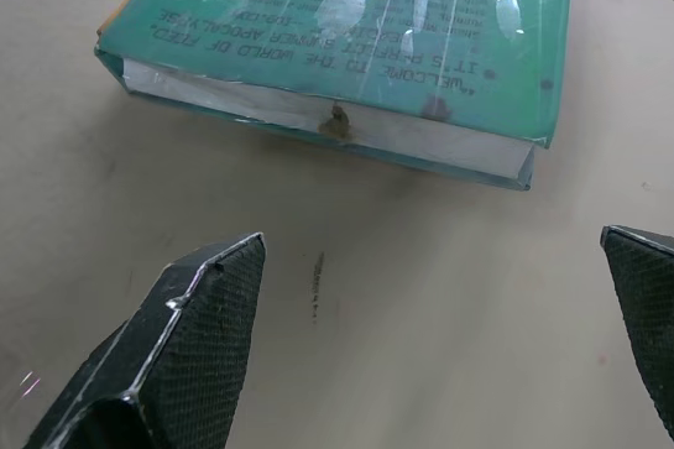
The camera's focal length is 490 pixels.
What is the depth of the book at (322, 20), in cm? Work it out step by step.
Physical span ≈ 16.2 cm
Edge pixels: (125, 3), (564, 43)
Span in the image = √((564 - 125)² + (43 - 3)²) = 441 px
Distance = focal length · physical span / span in the image = 490 · 16.2 / 441 = 18.0 cm
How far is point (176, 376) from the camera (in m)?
0.06
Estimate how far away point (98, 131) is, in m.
0.19
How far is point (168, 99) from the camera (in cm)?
18.0
